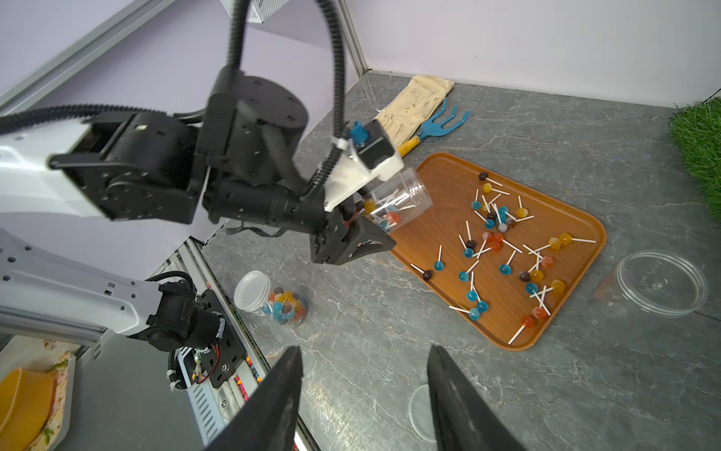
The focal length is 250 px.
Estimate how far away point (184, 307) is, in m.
0.42
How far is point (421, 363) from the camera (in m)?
0.35
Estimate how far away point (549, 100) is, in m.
0.50
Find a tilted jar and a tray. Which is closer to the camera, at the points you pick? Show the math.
Tilted jar: pixel (402, 199), depth ≈ 26.9 cm
Tray: pixel (440, 176), depth ≈ 49.5 cm
Depths: 26.9 < 49.5
Answer: tilted jar
